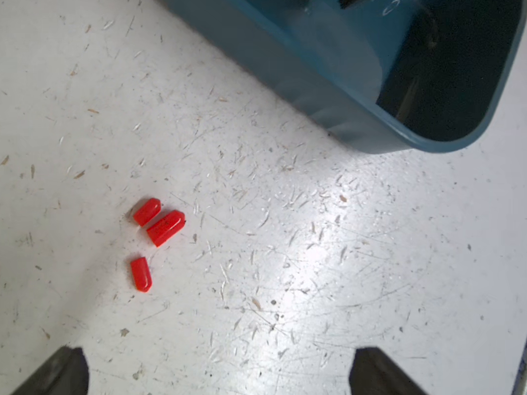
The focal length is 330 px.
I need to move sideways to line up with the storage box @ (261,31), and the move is 2.2 centimetres to the right.
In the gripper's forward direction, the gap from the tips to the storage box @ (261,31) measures 12.8 centimetres.
